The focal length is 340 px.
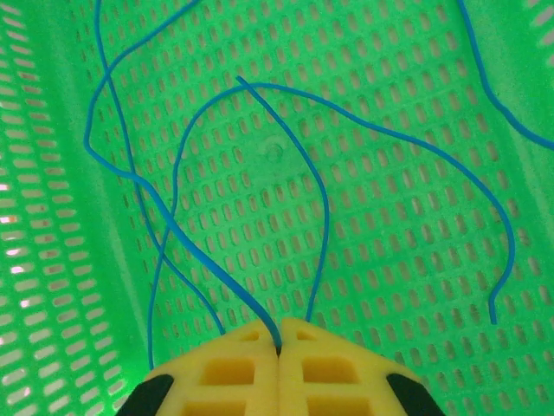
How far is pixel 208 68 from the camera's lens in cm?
16.0

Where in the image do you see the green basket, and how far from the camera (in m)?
[407,225], 0.139 m

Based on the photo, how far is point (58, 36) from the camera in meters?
0.177

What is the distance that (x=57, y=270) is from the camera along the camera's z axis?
0.493 ft

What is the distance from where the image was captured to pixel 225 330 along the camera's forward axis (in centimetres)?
16.0

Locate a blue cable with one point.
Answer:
[186,243]

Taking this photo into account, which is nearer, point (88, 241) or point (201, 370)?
point (201, 370)

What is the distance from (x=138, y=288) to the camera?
0.556 feet

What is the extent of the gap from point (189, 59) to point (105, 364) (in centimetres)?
14.8

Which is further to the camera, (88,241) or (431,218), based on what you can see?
(88,241)

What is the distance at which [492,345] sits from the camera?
132 mm

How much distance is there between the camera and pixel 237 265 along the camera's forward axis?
0.517 feet

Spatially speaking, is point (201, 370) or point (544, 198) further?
point (544, 198)

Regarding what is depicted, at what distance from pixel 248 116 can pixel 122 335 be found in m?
0.122

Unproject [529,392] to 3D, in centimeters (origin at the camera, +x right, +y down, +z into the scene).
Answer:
(9.8, 7.0, 12.9)

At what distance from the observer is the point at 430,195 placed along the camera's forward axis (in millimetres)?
136

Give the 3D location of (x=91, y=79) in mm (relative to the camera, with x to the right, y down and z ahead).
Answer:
(-95, -68, 176)

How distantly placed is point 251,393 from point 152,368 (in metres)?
0.129

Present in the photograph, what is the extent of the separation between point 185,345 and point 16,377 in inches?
2.62
